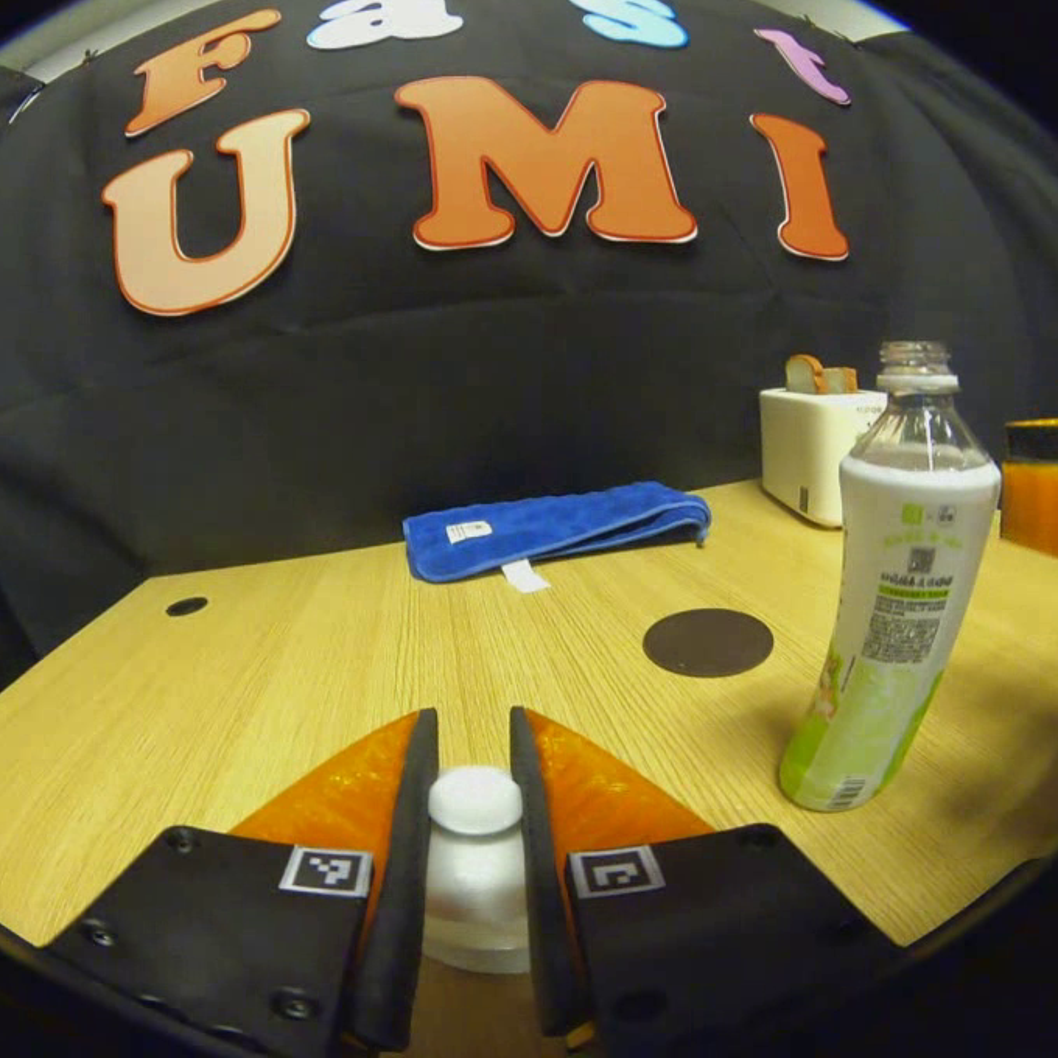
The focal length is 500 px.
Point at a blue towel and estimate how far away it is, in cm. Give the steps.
Position in the image: (470, 539)
Edge pixels: (408, 551), (705, 505)
Span in pixels = sqrt((705 - 408)**2 + (551 - 505)**2) = 301 px
Real span ~ 34.7 cm
Depth = focal length * real span / span in pixels = 500 * 34.7 / 301 = 57.6 cm
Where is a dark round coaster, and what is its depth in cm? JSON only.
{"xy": [705, 643], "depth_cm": 31.8}
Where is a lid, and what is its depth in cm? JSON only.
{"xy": [476, 795], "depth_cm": 9.9}
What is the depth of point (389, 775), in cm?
10.6
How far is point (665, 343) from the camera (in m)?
0.54
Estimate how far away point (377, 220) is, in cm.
50.4
